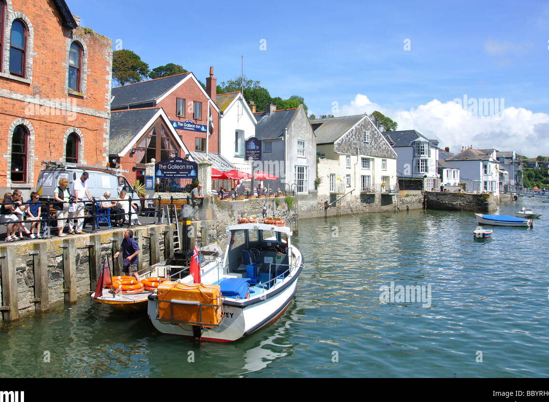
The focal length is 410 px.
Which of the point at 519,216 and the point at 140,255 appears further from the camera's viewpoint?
the point at 519,216

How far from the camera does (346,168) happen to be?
50865 millimetres

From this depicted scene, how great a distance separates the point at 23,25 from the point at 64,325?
14021 millimetres

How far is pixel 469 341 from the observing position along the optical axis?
1135 centimetres

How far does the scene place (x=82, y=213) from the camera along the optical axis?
14.8m

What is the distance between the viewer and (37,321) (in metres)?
11.3

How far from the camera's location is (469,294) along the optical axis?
1594 centimetres

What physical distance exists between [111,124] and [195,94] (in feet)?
27.0

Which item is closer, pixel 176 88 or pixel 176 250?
pixel 176 250

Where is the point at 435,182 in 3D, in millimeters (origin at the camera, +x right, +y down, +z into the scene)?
(26354, -3055, 68545)

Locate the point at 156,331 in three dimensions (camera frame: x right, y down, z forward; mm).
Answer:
(-3238, 3583, 11377)

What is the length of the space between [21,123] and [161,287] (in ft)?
41.1

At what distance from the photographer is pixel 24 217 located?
499 inches

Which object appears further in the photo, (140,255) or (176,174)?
(176,174)

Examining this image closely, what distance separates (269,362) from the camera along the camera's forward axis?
9.89 meters

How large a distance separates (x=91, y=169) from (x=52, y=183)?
2.63 m

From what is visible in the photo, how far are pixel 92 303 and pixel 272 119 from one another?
33570 millimetres

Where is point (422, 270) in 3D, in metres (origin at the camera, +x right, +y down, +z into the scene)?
(7.08, 3.31, 20.05)

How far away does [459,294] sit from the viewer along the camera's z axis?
52.0 ft

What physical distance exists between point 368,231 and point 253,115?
61.9ft

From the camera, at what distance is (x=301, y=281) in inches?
687
